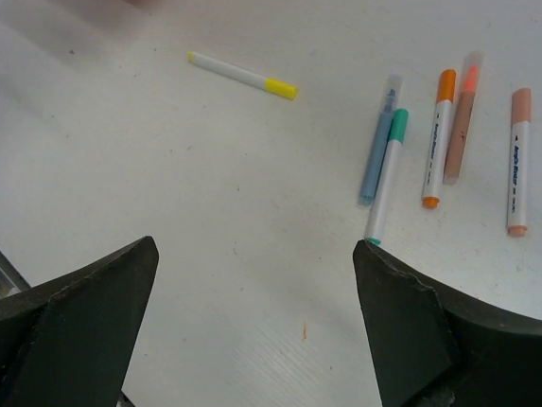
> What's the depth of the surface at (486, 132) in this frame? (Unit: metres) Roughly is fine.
about 0.31m
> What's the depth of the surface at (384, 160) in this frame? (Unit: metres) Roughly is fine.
about 0.31m
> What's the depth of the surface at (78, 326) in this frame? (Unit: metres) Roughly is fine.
about 0.09m
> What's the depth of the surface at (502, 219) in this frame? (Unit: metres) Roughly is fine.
about 0.29m
